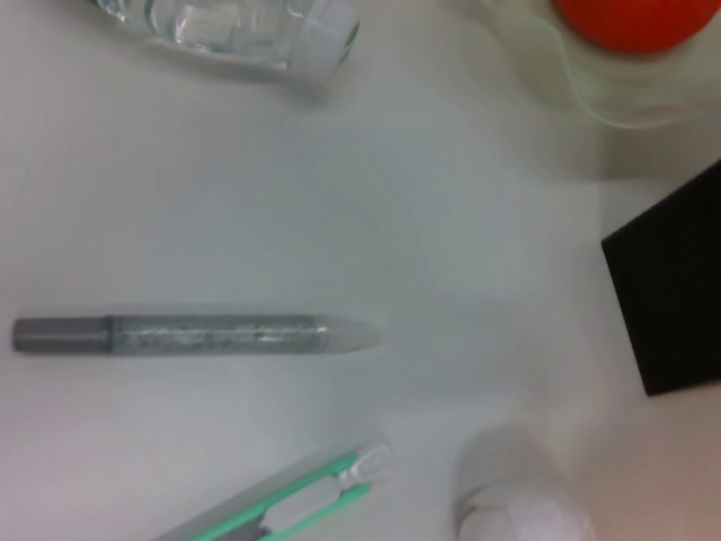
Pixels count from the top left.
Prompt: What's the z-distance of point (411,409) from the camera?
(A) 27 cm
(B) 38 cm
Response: A

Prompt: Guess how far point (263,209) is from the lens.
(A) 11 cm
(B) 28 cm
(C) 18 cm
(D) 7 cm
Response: B

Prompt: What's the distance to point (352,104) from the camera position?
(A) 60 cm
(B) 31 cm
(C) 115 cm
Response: B

